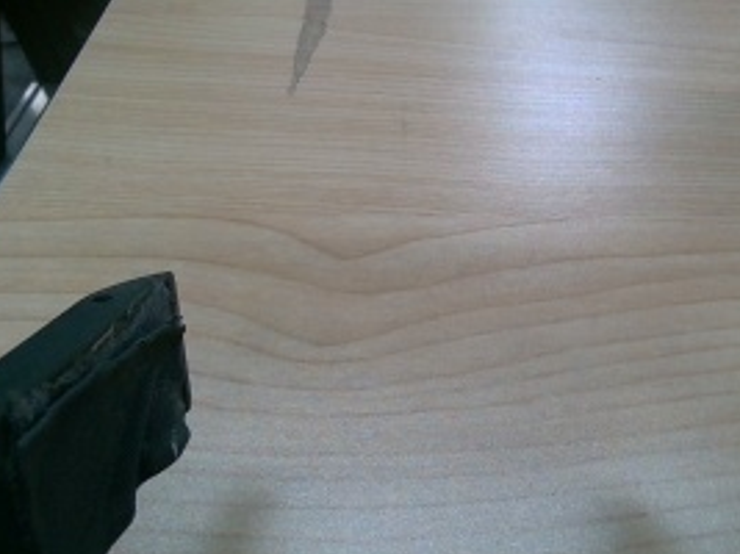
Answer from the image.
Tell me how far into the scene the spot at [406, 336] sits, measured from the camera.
In this image, the depth of the spot at [406, 336] is roughly 5.1 in.
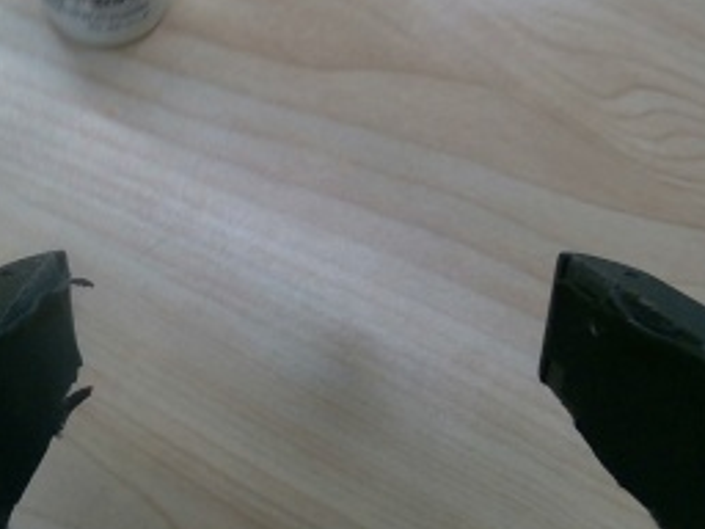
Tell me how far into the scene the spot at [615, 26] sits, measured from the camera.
In this image, the depth of the spot at [615, 26] is roughly 7.1 in.
